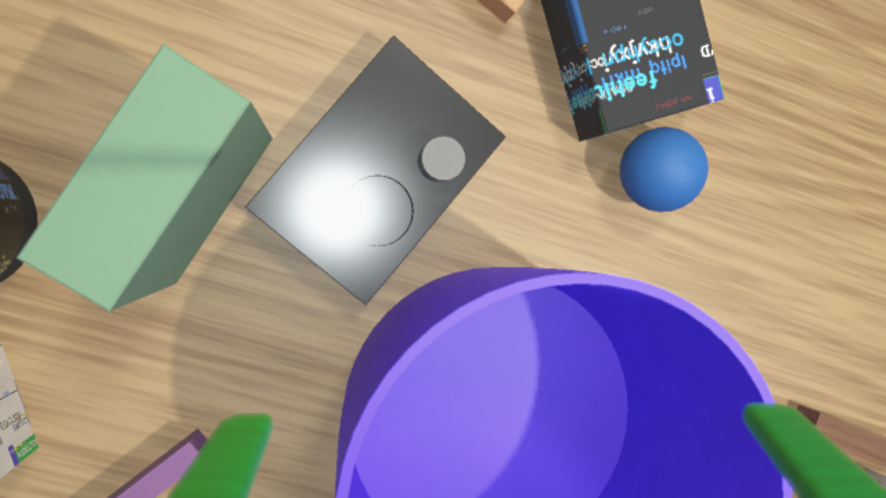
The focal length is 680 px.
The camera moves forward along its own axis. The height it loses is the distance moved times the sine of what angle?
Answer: approximately 80°
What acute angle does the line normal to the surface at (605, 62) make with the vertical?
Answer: approximately 0°
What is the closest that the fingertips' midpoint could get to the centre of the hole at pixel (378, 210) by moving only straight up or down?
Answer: approximately 3.3 cm
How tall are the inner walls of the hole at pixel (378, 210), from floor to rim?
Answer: approximately 0.7 cm
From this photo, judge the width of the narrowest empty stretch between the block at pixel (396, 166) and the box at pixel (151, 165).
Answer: approximately 0.9 cm
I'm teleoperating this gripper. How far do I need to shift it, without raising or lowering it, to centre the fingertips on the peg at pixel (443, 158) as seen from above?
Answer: approximately 6.4 cm
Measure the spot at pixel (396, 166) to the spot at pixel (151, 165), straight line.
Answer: approximately 12.4 cm
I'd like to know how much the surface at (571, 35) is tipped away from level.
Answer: approximately 90°
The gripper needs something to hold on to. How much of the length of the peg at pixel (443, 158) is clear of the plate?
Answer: approximately 1.6 cm
